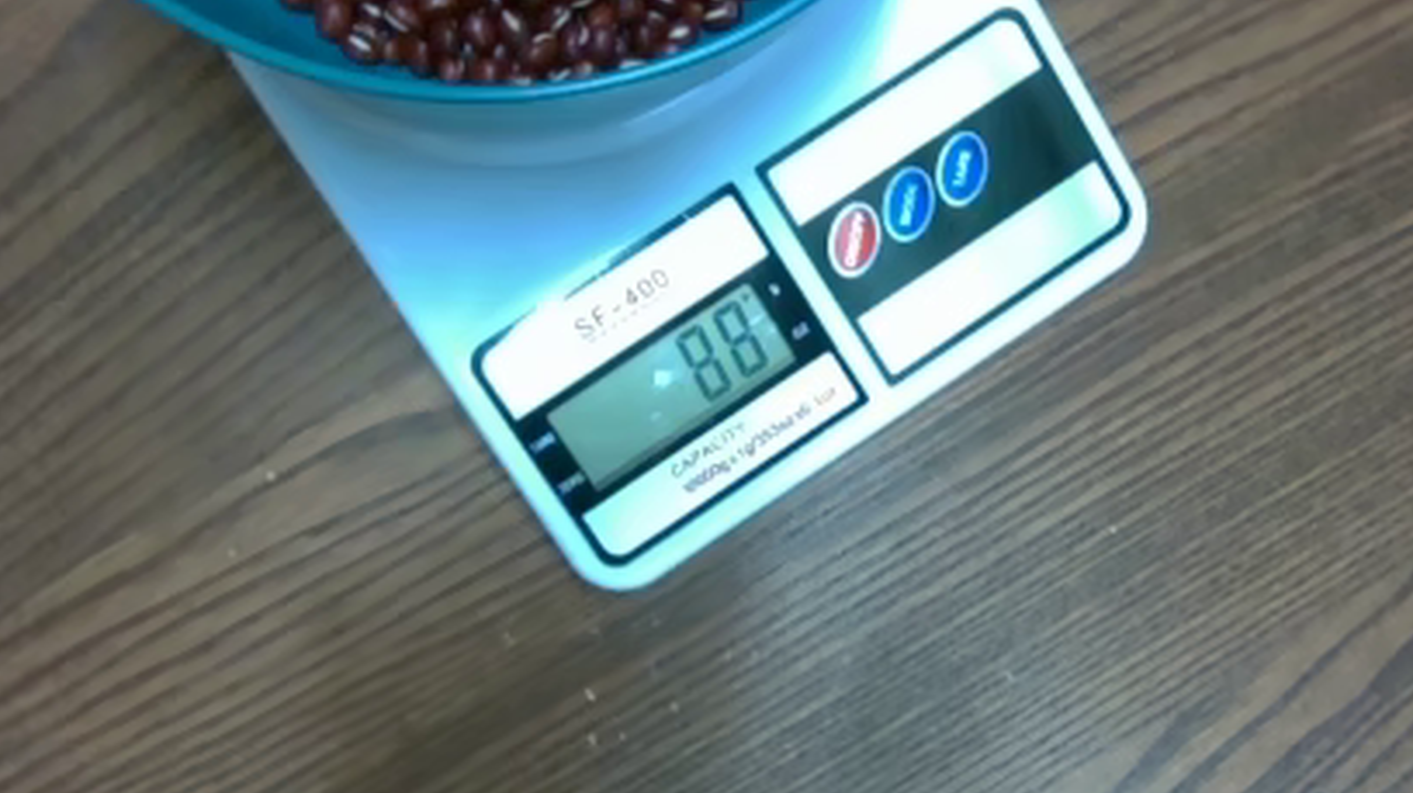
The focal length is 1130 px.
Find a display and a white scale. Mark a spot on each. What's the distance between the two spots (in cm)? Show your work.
Display: pixel (704, 365), depth ≈ 24.5 cm
White scale: pixel (704, 275), depth ≈ 24.2 cm
Gap in the image plane ≈ 1.9 cm
Depth gap = 24.5 - 24.2 = 0.3 cm
Straight-line distance = sqrt(gap in the image plane^2 + depth gap^2) = sqrt(1.9^2 + 0.3^2) = 1.9 cm
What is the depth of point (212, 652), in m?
0.255
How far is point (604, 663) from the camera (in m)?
0.261
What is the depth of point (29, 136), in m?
0.253
